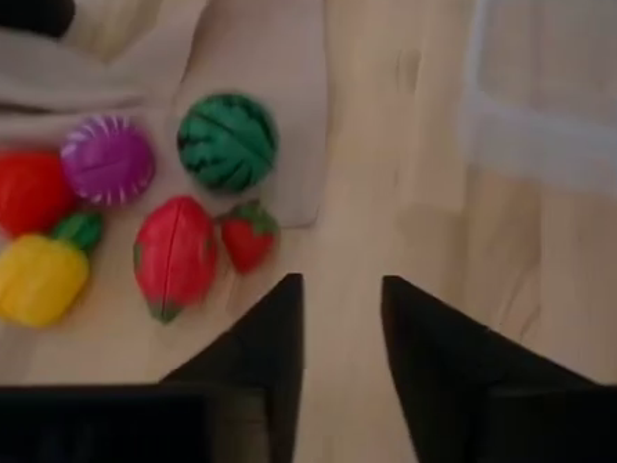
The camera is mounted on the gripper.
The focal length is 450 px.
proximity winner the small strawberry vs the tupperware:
small strawberry
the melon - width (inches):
2
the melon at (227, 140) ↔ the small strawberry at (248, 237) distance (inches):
2
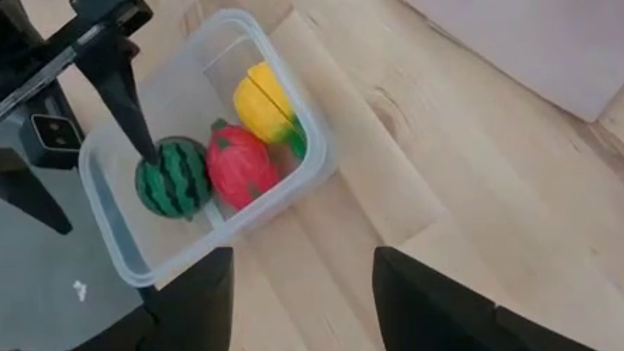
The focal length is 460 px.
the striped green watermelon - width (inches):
2
